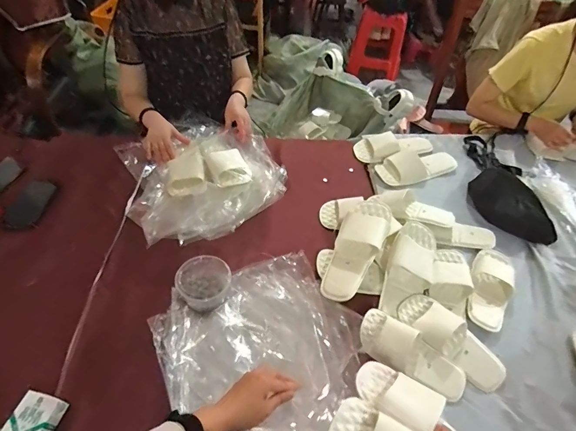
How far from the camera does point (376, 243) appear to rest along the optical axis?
2.604ft

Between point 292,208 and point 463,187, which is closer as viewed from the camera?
point 292,208

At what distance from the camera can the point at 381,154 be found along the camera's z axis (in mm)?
1071

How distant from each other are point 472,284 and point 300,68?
5.580 ft

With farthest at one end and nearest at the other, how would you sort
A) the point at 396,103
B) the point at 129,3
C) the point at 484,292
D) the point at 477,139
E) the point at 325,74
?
the point at 325,74, the point at 396,103, the point at 477,139, the point at 129,3, the point at 484,292

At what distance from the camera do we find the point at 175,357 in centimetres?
66.1

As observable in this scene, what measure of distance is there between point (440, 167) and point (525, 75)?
41.5 centimetres

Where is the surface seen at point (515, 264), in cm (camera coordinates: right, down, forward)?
(56.3, 12.2, 85.1)

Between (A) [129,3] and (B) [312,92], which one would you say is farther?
(B) [312,92]

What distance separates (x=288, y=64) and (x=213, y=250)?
1.634 meters

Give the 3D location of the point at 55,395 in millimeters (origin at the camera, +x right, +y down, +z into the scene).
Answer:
(-425, 331, 630)

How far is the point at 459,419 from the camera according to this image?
0.647m

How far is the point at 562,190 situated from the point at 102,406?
48.43 inches

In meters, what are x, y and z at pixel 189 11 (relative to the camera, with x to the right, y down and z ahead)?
(-0.292, -0.605, 1.014)

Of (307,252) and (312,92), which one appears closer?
(307,252)

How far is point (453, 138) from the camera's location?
116.0 cm

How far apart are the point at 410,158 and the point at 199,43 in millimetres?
738

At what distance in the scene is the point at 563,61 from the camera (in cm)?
103.8

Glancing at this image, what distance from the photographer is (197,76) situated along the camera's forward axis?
3.597 feet

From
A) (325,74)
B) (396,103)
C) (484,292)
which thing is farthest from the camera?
(325,74)

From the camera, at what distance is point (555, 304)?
80.0cm

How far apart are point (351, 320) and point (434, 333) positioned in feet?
0.557

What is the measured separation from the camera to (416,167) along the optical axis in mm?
1020
